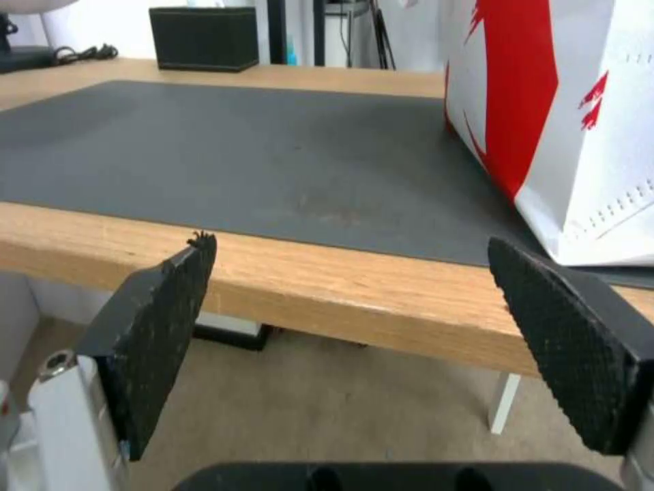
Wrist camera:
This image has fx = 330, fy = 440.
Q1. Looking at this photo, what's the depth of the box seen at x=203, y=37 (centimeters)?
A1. 72.6

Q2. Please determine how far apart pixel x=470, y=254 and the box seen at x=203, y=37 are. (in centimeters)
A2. 70.2

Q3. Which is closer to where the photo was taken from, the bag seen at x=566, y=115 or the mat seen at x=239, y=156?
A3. bag

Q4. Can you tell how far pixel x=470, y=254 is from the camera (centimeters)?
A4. 24.9

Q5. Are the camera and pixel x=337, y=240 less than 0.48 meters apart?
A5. Yes

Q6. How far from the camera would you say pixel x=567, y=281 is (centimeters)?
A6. 9.1

